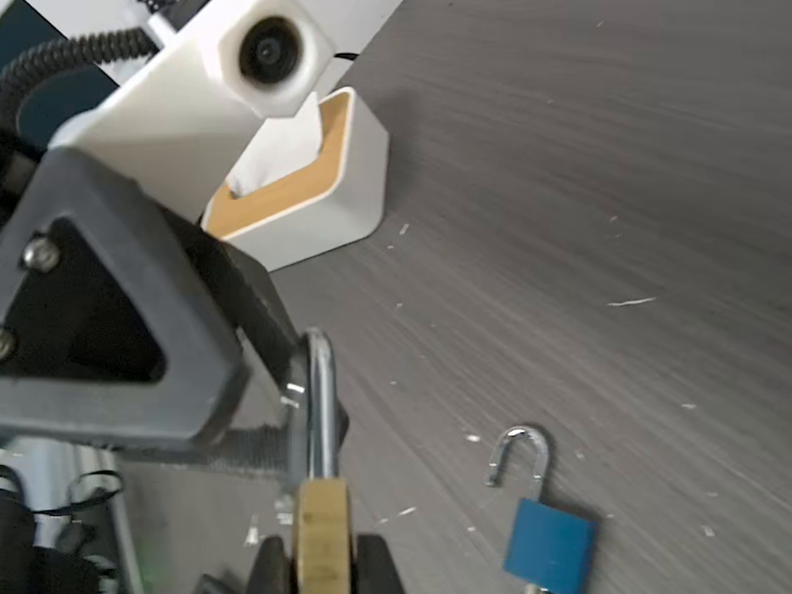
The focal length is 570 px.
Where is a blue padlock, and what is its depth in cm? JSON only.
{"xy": [549, 546], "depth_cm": 27.4}
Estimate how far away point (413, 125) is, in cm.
53.6
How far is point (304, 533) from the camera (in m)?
0.083
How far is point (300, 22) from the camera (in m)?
0.166
